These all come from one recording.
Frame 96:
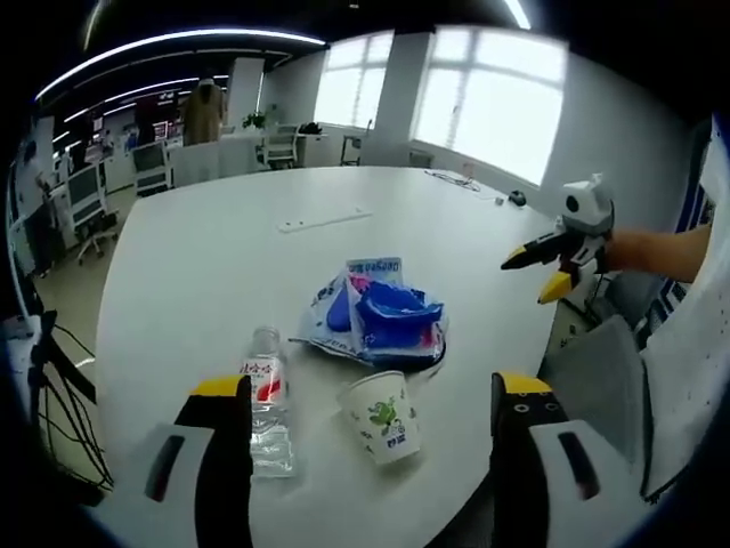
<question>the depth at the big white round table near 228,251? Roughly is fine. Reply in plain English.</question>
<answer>The picture puts the big white round table near 228,251 at a depth of 427 millimeters.</answer>
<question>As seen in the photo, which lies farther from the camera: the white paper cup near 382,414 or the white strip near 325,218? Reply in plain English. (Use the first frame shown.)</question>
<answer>Of the pair the white paper cup near 382,414 and the white strip near 325,218, the one farther out is the white strip.</answer>
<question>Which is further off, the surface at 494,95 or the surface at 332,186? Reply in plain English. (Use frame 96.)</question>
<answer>Of the surface at 494,95 and the surface at 332,186, the one with the larger depth is the surface at 494,95.</answer>
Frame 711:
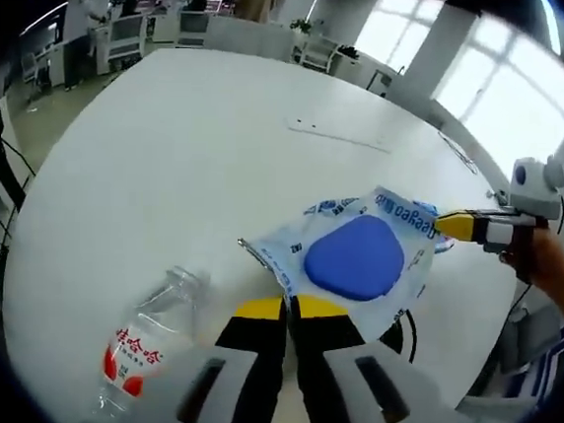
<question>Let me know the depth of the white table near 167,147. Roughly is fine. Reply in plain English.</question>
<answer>The picture puts the white table near 167,147 at a depth of 252 millimeters.</answer>
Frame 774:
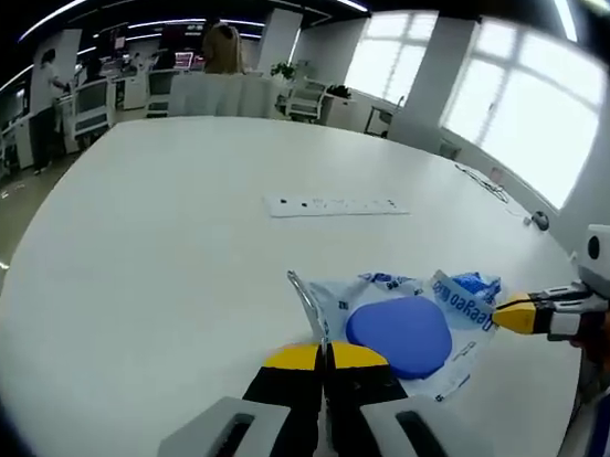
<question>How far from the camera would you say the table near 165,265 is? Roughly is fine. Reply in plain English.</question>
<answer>The table near 165,265 lies at roughly 216 millimeters from the camera.</answer>
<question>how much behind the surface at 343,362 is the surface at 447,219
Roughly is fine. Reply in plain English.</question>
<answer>In this image, the surface at 447,219 is behind the surface at 343,362 by roughly 394 millimeters.</answer>
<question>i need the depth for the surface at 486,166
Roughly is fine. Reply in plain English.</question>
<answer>Seen from the camera, the surface at 486,166 lies at a depth of 1814 millimeters.</answer>
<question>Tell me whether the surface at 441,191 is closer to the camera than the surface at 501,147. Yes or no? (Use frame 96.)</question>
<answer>Yes.</answer>
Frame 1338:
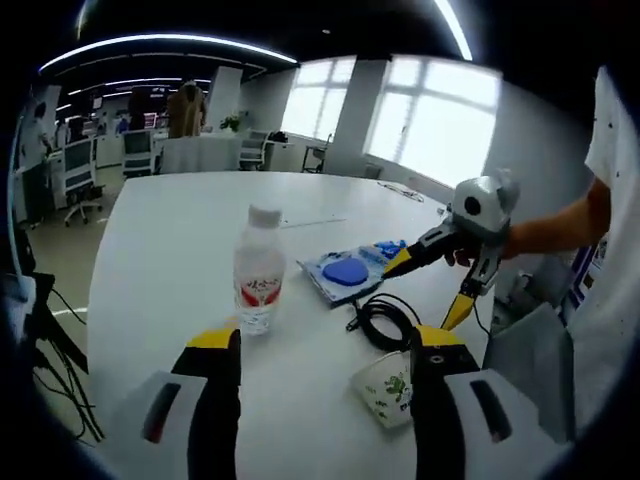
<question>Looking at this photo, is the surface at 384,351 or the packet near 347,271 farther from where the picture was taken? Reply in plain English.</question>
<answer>Checking the surface at 384,351 against the packet near 347,271, the farther from the camera turns out to be the packet near 347,271.</answer>
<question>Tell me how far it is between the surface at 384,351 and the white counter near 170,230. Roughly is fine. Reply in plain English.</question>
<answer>The estimated distance from the white counter near 170,230 to the surface at 384,351 is 505 millimeters.</answer>
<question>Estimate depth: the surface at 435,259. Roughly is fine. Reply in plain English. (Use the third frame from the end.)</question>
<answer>The surface at 435,259 is at a depth of 285 millimeters.</answer>
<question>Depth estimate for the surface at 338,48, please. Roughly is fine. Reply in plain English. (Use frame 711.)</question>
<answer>The z-distance from the camera to the surface at 338,48 is 2400 millimeters.</answer>
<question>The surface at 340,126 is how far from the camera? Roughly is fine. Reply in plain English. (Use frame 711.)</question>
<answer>The camera is separated from the surface at 340,126 by 455 millimeters.</answer>
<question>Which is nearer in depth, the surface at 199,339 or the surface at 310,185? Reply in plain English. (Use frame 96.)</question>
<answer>In the depth comparison of the surface at 199,339 and the surface at 310,185, the closer one is the surface at 199,339.</answer>
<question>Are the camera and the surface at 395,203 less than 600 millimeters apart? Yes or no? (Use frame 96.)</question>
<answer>No.</answer>
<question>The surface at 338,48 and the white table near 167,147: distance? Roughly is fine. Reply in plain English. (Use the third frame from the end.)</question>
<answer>The surface at 338,48 and the white table near 167,147 sit about 3399 millimeters from each other.</answer>
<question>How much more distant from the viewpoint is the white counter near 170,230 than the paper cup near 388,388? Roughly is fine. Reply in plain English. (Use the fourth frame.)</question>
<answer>The depth of the white counter near 170,230 exceeds that of the paper cup near 388,388 by 223 millimeters.</answer>
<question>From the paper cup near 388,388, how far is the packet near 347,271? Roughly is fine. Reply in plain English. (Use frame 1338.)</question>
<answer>A straight line from the paper cup near 388,388 to the packet near 347,271 would be 274 millimeters long.</answer>
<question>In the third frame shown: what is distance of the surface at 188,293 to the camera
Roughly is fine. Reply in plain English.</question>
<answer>The surface at 188,293 is at a depth of 200 millimeters.</answer>
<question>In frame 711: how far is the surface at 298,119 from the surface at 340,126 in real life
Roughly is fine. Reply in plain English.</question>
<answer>Taking depth into account, the surface at 340,126 and the surface at 298,119 are 118 millimeters apart.</answer>
